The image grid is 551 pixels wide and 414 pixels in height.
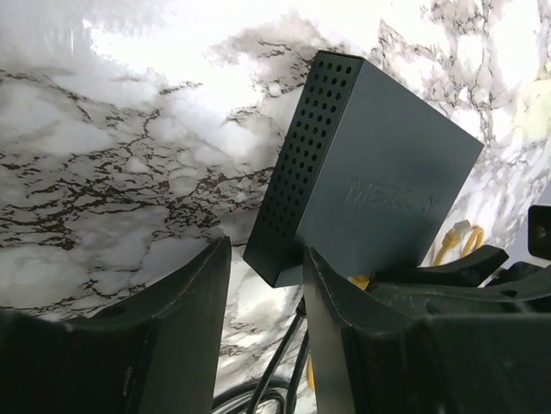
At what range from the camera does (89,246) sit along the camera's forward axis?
0.11 metres

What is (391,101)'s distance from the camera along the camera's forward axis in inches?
5.66

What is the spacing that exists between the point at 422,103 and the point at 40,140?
154 millimetres

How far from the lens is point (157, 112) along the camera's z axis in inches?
4.26

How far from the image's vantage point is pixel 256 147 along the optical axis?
14.0 cm

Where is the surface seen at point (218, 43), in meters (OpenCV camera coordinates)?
(-0.020, -0.055, 0.111)

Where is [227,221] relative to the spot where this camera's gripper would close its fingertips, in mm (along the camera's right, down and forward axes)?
(-16, -14, -1)

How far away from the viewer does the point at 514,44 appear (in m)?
0.25

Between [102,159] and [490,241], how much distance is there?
20.79 inches

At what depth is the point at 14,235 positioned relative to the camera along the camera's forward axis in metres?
0.10

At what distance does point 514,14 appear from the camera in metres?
0.23

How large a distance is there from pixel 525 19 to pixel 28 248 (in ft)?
1.10

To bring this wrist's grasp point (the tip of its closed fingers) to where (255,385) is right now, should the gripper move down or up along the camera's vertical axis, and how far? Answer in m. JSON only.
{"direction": "down", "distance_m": 0.099}

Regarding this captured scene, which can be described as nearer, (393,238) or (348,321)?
(348,321)

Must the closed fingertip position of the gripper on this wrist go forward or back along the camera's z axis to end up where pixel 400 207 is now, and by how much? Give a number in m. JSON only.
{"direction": "forward", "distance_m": 0.042}

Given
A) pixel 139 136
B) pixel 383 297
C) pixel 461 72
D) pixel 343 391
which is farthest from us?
pixel 461 72

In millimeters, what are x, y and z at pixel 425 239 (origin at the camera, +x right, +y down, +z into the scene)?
(105, 20, 239)

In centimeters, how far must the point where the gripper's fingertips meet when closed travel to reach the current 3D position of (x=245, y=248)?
1.6

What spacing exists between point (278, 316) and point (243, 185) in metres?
0.10

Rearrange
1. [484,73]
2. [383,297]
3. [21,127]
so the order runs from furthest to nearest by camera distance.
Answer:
[484,73]
[383,297]
[21,127]

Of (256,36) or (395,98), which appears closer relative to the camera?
(256,36)

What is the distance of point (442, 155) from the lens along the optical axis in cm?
19.7

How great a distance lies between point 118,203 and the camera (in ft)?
0.37

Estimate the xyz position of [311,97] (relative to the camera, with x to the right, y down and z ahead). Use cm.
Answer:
(1.4, -4.7, 13.9)

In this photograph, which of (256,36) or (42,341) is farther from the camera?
(256,36)

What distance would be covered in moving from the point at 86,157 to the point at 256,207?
0.242ft
